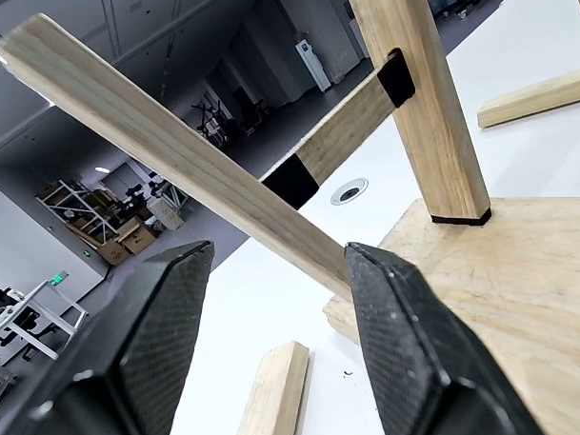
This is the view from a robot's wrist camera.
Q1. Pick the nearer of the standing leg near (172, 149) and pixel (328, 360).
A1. standing leg near (172, 149)

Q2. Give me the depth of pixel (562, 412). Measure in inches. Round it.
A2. 4

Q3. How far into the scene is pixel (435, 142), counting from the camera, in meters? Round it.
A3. 0.19

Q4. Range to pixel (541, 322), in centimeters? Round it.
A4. 13

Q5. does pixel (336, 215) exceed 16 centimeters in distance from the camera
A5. Yes

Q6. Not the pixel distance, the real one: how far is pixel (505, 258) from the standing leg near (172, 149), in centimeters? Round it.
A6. 19

